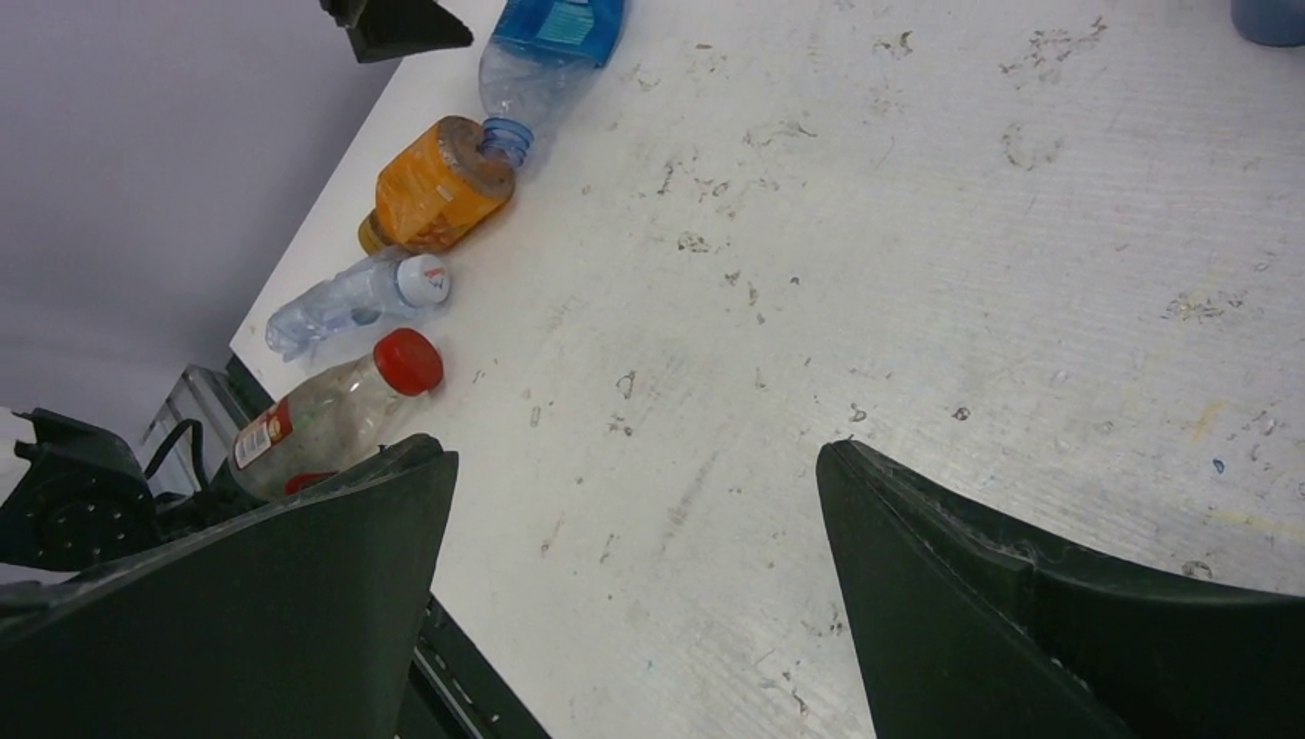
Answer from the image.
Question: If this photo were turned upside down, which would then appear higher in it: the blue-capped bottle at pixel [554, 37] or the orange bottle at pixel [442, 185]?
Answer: the orange bottle

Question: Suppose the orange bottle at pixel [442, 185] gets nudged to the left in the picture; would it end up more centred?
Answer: no

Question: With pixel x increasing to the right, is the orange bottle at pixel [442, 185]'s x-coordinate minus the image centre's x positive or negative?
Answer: negative

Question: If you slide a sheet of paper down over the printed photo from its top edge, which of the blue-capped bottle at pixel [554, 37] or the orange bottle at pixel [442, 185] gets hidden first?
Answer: the blue-capped bottle

